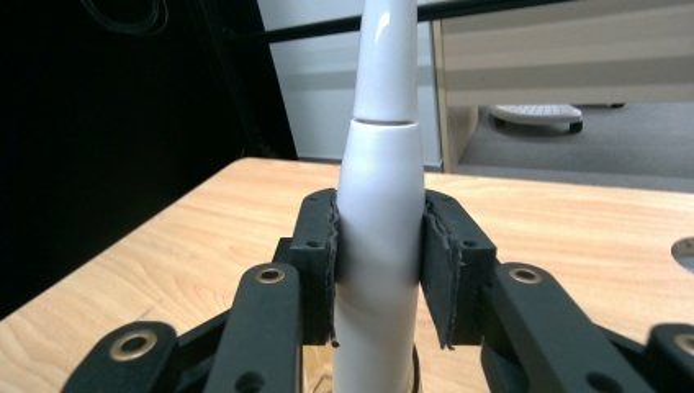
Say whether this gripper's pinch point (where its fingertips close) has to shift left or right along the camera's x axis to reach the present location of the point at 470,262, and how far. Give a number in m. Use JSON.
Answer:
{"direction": "right", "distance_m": 0.017}

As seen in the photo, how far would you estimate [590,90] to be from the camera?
1051 millimetres

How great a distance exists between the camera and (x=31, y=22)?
0.919m

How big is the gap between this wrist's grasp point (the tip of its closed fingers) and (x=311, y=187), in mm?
338

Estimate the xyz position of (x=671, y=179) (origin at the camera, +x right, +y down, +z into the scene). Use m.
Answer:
(1.046, -0.054, 1.135)

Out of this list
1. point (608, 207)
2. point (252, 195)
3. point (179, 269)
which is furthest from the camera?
point (252, 195)

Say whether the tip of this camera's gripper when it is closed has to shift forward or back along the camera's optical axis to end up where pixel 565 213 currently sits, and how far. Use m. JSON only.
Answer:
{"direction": "forward", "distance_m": 0.199}

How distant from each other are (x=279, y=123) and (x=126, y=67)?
0.548m

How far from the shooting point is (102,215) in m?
1.096

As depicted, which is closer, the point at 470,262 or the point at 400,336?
the point at 470,262

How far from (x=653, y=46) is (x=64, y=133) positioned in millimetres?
1618

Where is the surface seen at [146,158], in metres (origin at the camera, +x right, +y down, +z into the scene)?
(-0.678, -0.130, 1.201)

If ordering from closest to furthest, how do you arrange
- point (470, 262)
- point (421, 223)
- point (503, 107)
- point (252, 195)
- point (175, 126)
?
point (470, 262) → point (421, 223) → point (252, 195) → point (175, 126) → point (503, 107)

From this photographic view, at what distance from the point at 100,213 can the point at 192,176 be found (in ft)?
1.147

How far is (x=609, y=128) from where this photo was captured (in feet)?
4.810

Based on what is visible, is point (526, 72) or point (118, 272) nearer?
point (118, 272)

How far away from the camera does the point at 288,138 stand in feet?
4.830

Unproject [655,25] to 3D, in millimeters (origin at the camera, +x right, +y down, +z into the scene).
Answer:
(793, -439, 909)

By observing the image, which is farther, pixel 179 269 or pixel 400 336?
pixel 179 269

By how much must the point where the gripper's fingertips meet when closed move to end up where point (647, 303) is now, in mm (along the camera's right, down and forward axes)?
(184, 62, 114)

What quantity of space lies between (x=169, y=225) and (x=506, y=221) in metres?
0.382

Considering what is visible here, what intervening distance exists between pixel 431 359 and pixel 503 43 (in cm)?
112.2

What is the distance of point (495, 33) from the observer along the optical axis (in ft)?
3.552

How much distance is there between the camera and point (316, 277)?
2.98 inches

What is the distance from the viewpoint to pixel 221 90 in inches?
54.49

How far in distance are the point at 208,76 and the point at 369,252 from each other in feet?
4.848

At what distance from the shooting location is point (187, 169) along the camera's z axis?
1.347 m
